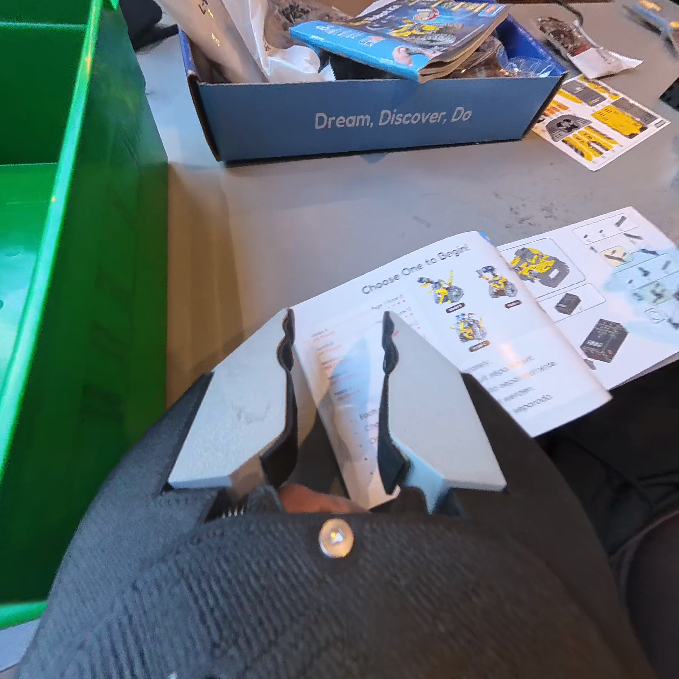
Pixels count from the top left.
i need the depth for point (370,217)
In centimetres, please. 24 centimetres
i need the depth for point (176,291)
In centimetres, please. 19 centimetres
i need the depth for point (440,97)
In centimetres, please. 24 centimetres
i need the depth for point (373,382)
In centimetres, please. 18 centimetres
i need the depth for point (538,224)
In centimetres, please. 25 centimetres
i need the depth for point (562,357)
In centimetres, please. 16 centimetres
